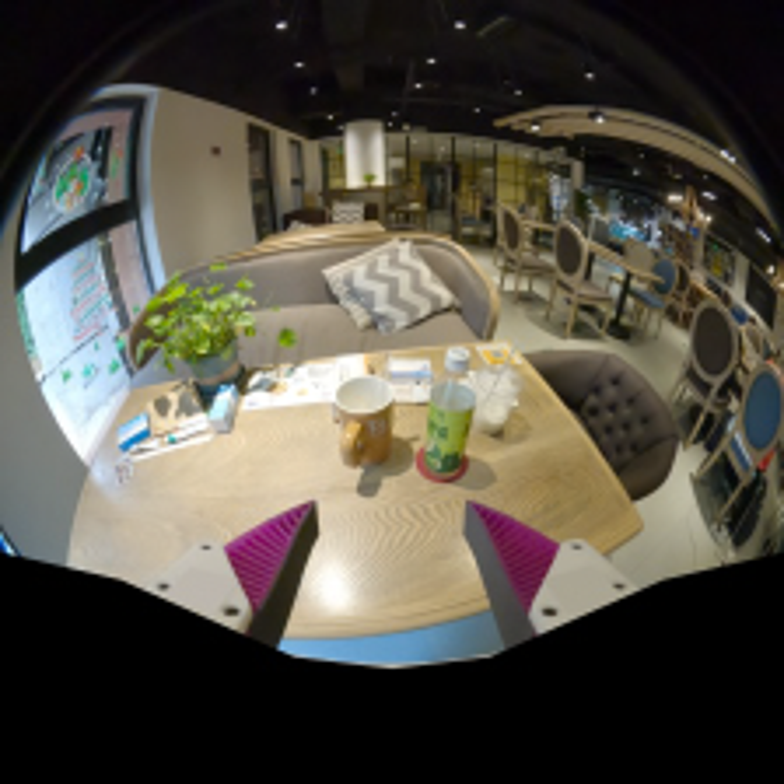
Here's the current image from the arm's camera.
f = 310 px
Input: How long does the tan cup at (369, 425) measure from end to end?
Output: 13.7 cm
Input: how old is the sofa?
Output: Can't tell from a photo.
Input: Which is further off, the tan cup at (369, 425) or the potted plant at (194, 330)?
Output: The potted plant
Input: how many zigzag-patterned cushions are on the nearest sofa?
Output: Just one.
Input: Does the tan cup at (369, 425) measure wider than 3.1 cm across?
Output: Yes
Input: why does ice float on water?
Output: Water expands as it freezes, so ice is less dense than liquid water.
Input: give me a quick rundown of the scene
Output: It looks like a café or lounge with a wooden table in front, holding a mug, a drink bottle, a leafy plant and some small items. A grey sofa sits behind the table, with windows on the left and more chairs and tables on the right. Two gripper fingers with purple ribbed pads show at the bottom.
